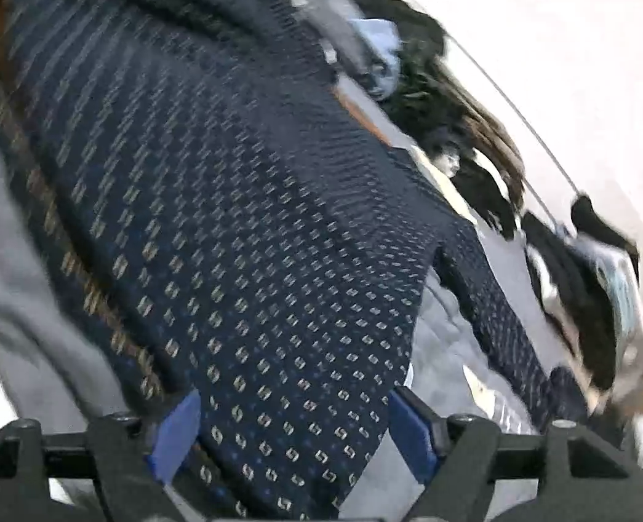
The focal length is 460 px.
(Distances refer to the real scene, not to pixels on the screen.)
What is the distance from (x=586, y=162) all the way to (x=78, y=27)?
76.15 inches

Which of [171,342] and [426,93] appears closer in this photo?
[171,342]

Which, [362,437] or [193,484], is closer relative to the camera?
[193,484]

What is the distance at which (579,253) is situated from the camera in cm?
103.6

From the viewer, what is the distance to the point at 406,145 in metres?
0.87

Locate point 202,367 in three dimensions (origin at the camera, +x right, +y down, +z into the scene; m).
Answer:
(-0.043, 0.039, 0.160)

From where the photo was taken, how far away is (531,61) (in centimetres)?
164.0

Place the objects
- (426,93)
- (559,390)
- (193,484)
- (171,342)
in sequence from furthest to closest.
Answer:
(426,93), (559,390), (171,342), (193,484)

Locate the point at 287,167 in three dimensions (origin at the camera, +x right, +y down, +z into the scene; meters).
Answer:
(-0.023, -0.063, 0.304)

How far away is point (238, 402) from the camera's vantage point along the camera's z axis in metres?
0.16

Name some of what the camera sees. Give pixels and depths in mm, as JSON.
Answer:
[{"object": "sleeve", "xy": [497, 305], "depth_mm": 510}, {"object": "navy dotted sweater", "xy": [239, 219], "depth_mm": 227}]

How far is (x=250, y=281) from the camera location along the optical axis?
0.20 meters

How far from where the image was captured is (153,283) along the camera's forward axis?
0.543 feet

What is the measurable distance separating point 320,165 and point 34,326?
0.855 feet

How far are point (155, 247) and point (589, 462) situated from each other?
6.45 inches

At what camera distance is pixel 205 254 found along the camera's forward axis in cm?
19.3

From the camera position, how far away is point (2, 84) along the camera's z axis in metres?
0.16

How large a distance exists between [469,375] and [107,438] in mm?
329
